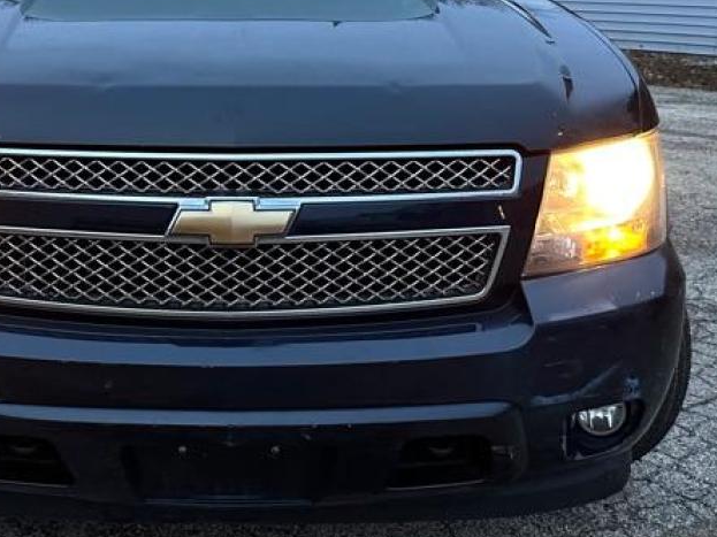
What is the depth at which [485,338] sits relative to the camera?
2.03m

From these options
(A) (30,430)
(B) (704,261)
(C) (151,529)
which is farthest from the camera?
(B) (704,261)

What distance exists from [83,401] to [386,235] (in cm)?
63

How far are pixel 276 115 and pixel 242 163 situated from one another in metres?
0.11

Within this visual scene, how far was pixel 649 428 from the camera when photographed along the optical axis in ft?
7.59

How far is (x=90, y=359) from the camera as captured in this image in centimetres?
189

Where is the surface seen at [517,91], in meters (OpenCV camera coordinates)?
(0.30, -0.34, 2.07)

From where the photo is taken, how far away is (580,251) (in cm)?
215

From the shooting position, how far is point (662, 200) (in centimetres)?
233

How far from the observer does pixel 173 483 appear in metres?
1.97

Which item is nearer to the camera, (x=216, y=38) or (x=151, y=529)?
(x=216, y=38)

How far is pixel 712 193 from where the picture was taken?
645cm

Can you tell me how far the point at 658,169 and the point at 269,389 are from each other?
0.97 metres

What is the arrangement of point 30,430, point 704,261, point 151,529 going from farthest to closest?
point 704,261 > point 151,529 > point 30,430

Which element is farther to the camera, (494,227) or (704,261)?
(704,261)

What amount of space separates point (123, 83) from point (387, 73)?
507 millimetres

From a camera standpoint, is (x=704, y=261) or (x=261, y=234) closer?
(x=261, y=234)

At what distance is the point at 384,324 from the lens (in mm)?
2038

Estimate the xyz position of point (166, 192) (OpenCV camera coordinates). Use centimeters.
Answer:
(-35, -14, 189)

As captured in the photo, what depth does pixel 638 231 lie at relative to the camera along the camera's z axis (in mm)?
2234

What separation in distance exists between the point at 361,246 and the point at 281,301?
0.59 ft

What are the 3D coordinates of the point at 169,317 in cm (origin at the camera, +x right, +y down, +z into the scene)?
(-35, 9, 197)

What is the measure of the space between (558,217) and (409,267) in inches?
12.3
